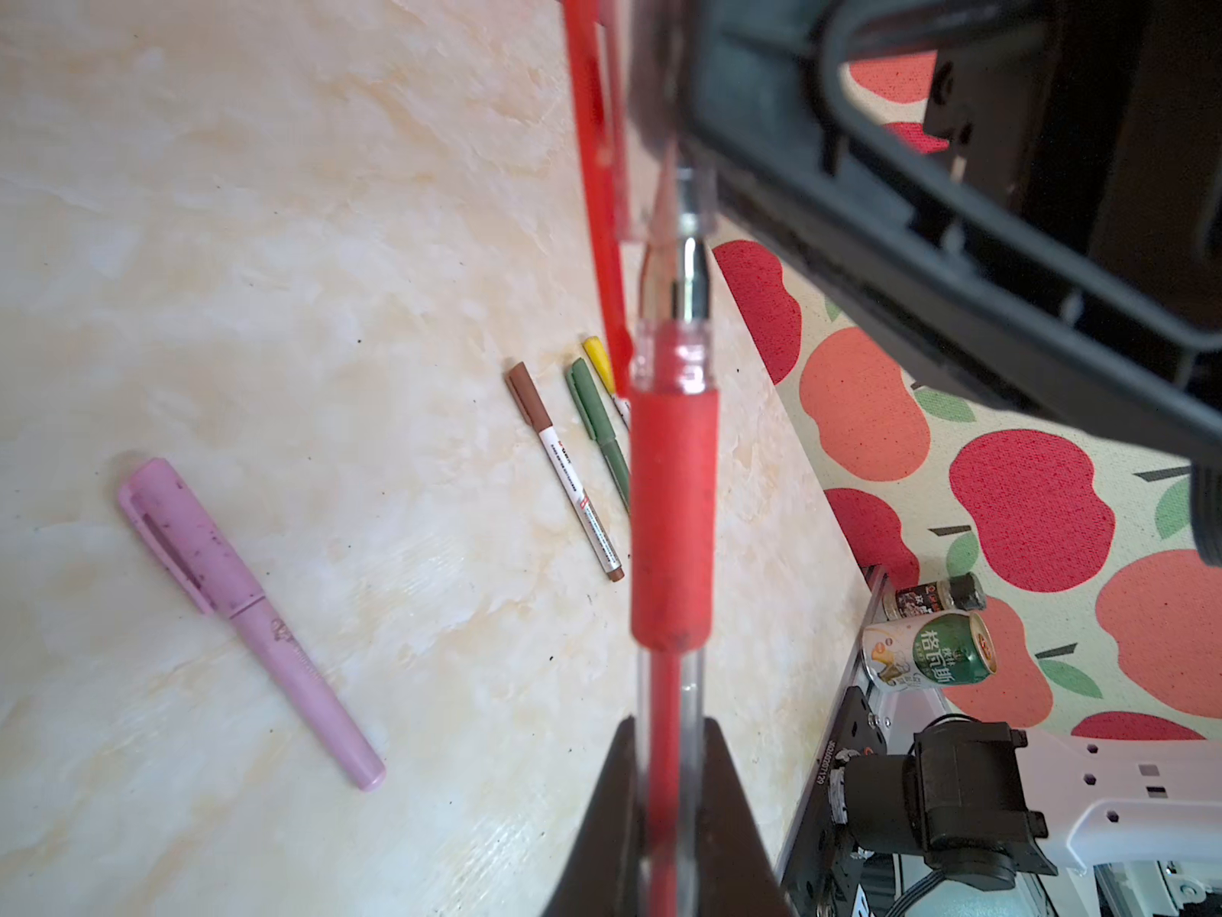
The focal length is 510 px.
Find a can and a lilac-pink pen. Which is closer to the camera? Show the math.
Can: pixel (923, 651), depth ≈ 50.5 cm
Lilac-pink pen: pixel (165, 510), depth ≈ 17.9 cm
Depths: 17.9 < 50.5
Answer: lilac-pink pen
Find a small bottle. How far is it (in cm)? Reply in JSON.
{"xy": [954, 594], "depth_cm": 59.7}
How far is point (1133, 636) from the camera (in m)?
0.562
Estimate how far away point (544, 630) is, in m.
0.282
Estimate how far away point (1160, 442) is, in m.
0.062
